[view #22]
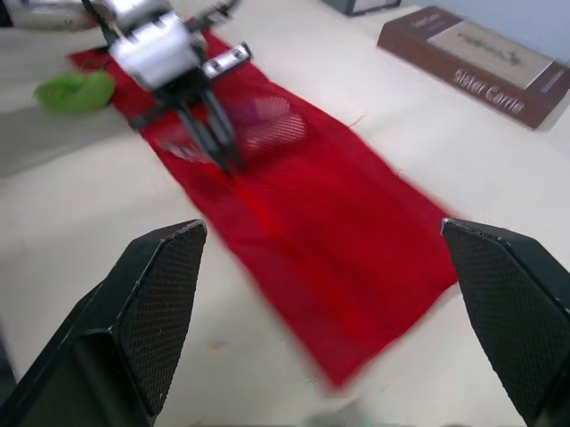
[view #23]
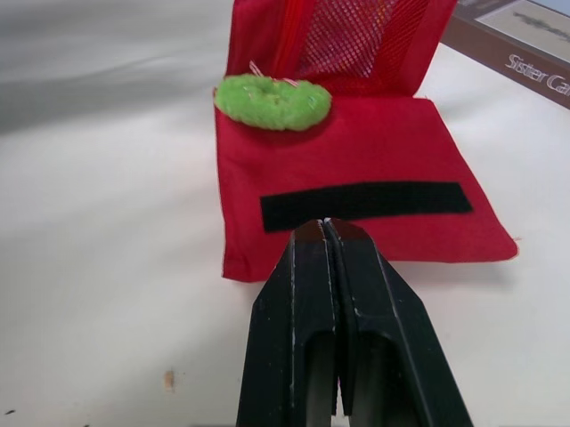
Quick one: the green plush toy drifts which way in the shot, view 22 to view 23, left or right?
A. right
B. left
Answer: A.
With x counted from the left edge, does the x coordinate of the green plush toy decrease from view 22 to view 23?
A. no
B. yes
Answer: A.
